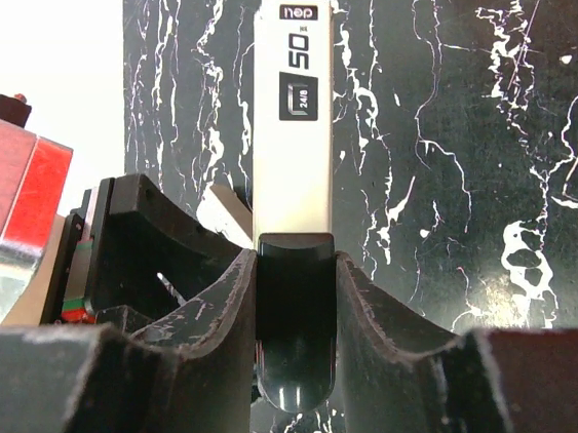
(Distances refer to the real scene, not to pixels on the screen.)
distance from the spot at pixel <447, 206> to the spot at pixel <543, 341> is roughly 9 inches
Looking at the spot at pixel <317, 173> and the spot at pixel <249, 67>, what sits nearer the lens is the spot at pixel <317, 173>.
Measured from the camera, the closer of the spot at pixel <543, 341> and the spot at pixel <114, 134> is the spot at pixel <543, 341>.
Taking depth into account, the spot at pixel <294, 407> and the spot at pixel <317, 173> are 3 inches apart.
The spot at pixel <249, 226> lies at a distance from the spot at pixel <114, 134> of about 15 inches.
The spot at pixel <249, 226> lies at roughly 15 inches from the camera.
